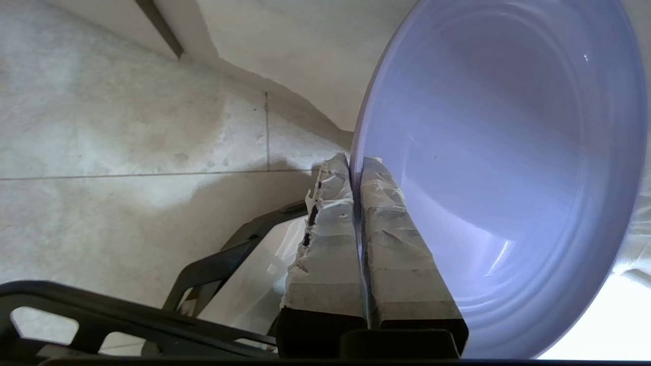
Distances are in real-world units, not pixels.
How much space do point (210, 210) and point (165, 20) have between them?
34.6cm

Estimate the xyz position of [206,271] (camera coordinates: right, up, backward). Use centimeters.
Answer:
(-15.9, -11.1, -44.2)

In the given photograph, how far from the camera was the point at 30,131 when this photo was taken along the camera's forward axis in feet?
1.81

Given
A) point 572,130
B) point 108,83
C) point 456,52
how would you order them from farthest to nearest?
point 108,83 > point 572,130 > point 456,52

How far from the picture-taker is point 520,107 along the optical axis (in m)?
0.18

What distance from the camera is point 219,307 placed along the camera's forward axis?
1.438 ft

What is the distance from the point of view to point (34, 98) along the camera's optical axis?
546 mm

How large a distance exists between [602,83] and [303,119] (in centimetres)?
52.8

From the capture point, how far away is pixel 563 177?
7.89 inches

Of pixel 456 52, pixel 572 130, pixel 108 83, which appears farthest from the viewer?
pixel 108 83

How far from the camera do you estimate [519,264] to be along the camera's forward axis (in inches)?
7.76

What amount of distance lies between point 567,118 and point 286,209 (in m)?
0.35

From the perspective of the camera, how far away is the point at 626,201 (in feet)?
0.62

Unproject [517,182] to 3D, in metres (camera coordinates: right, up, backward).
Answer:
(0.111, 0.003, -0.192)

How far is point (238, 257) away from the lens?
45.0 cm

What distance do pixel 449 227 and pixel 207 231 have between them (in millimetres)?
557

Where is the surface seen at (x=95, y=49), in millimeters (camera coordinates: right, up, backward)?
(-391, 234, -558)

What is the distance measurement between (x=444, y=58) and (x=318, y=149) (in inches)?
20.90

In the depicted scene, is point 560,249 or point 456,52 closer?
point 456,52

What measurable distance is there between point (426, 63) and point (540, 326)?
0.16 metres

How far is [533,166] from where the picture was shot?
0.19 meters

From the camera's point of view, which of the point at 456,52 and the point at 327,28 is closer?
the point at 456,52

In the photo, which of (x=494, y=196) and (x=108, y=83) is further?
(x=108, y=83)
